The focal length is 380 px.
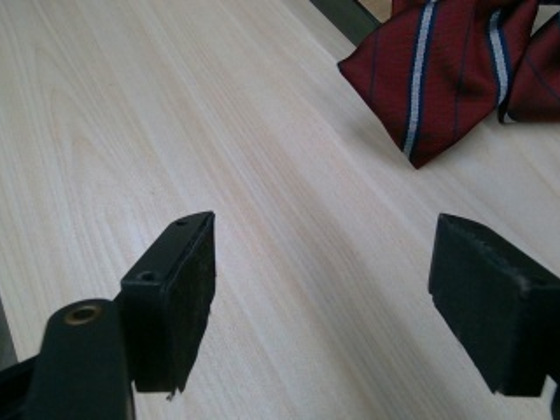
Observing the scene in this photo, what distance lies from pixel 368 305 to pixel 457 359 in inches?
1.58

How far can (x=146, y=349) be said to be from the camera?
7.0cm

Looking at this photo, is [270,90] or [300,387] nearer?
[300,387]

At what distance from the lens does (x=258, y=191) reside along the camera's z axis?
0.625 ft

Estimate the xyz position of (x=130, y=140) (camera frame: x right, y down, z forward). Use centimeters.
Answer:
(-8.4, -3.9, 21.5)

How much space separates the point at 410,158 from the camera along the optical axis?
6.87 inches

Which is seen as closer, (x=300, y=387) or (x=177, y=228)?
(x=177, y=228)

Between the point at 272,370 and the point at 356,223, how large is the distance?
75mm

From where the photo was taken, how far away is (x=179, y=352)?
0.073m

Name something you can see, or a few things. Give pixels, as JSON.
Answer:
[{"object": "striped tie", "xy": [494, 60]}]

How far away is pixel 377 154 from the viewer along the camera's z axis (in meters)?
0.185

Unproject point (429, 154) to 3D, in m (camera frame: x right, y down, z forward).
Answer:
(0.068, -0.025, 0.172)

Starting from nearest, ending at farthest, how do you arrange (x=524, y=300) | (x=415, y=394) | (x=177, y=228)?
1. (x=524, y=300)
2. (x=177, y=228)
3. (x=415, y=394)

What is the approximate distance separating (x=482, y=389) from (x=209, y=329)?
11.5cm

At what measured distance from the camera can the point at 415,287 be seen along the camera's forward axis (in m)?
0.162

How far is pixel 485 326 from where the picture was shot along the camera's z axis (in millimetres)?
76

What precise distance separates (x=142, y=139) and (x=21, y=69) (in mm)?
113

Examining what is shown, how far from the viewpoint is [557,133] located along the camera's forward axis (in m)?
0.172
